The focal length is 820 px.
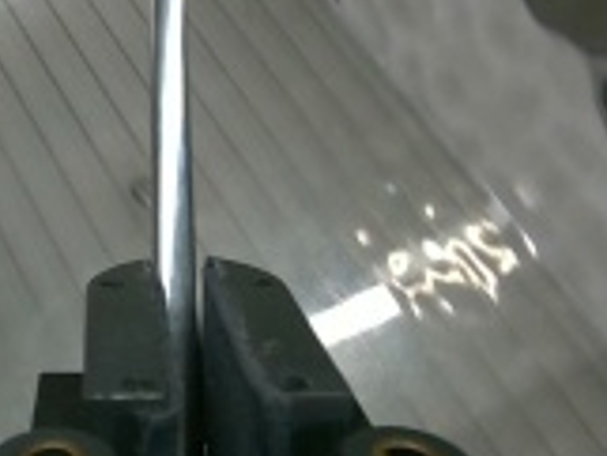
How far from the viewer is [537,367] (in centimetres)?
19.6

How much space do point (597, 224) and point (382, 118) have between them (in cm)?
5.8

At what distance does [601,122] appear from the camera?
0.574 feet

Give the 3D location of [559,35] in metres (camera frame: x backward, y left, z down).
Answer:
(-0.175, -0.047, -0.037)

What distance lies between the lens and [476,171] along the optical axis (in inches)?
8.34

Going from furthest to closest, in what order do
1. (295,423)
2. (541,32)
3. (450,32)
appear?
(450,32) → (541,32) → (295,423)

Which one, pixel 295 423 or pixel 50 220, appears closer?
pixel 295 423

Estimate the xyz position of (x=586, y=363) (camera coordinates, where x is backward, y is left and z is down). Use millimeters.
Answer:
(-199, -61, 31)

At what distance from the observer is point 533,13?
0.584 feet

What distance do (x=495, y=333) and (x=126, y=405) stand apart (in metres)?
0.138

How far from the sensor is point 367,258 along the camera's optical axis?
201 mm

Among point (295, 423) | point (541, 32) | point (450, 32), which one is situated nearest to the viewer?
point (295, 423)

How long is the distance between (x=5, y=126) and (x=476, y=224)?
11.9 cm

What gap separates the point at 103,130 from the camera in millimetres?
206

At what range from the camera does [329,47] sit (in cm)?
22.8

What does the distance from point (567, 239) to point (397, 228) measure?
0.118 ft

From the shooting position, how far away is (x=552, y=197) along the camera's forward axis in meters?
0.195

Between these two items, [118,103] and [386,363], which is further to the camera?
[118,103]

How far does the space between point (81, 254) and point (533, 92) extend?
0.104 m

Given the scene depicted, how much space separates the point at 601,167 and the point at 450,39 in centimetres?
4.6

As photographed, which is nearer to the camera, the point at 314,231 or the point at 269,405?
the point at 269,405

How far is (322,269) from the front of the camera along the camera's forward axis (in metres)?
0.198

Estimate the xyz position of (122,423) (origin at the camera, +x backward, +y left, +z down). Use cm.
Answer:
(-7.3, 1.7, 1.8)
